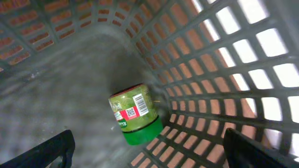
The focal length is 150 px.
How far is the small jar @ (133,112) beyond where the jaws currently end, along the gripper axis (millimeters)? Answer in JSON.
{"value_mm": 105}

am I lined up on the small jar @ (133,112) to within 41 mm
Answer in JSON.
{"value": false}

